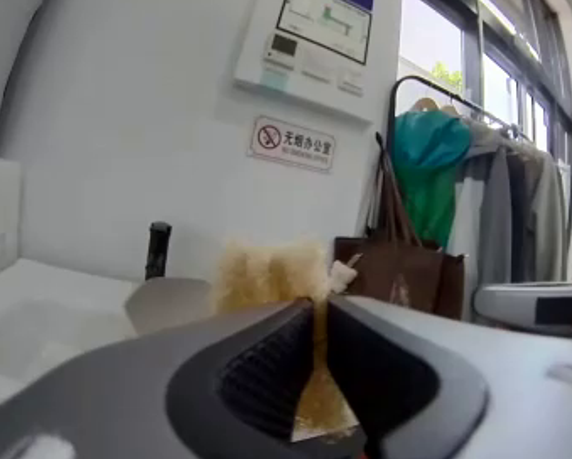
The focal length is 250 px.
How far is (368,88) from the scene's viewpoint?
66.3 centimetres

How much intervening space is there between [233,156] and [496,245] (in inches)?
28.96

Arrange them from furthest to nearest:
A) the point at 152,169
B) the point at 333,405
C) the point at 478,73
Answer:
1. the point at 478,73
2. the point at 152,169
3. the point at 333,405

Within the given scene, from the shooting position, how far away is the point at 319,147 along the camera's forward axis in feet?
2.291

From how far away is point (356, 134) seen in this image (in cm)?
72.5

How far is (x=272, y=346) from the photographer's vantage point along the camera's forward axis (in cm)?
8.5

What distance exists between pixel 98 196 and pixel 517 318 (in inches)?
29.31

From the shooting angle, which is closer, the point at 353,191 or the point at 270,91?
the point at 270,91

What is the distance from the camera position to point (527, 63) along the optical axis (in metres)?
1.337

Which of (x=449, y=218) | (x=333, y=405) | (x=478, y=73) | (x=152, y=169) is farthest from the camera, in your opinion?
(x=478, y=73)

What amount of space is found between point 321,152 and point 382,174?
19.4 cm

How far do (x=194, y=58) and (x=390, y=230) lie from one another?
70.0 cm

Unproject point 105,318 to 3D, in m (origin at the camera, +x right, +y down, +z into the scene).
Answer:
(-0.345, 0.182, 0.446)

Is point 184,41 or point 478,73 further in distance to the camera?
point 478,73

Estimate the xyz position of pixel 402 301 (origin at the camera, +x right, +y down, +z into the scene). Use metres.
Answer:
(0.245, 0.162, 0.517)

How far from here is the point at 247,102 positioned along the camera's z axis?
61.1 cm

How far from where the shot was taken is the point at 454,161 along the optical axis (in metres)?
0.637

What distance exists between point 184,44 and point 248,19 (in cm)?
19.4

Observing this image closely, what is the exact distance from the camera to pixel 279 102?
2.089 feet

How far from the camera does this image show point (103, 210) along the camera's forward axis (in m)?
0.557

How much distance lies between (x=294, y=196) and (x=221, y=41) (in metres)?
0.471

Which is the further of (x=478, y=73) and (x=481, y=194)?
(x=478, y=73)

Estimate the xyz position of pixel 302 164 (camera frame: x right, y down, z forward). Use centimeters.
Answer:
(4.6, -18.1, 69.2)
